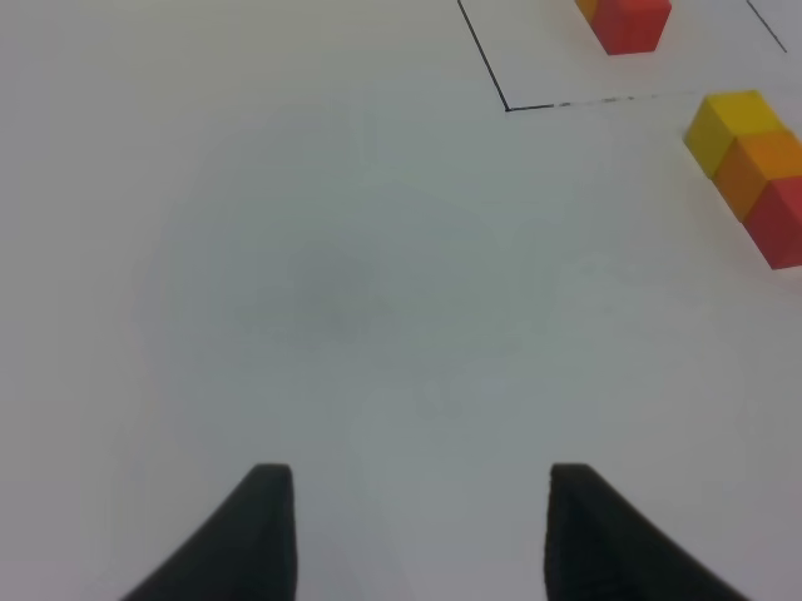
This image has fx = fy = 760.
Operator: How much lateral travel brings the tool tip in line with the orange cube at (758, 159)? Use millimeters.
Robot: right 214 mm
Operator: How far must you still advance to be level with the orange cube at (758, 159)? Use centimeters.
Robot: 36.5 cm
